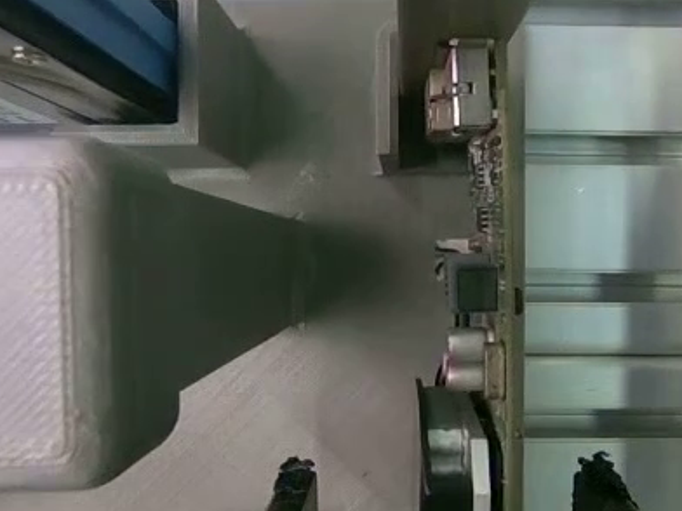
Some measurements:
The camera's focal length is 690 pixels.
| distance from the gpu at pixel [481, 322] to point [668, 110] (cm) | 11 |
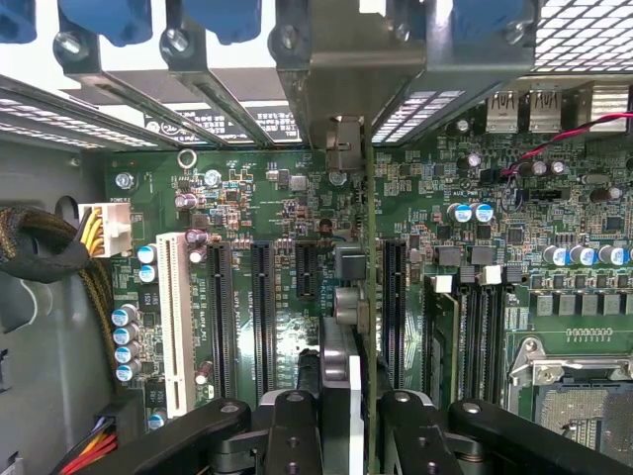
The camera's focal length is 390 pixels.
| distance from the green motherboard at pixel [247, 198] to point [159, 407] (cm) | 11 |
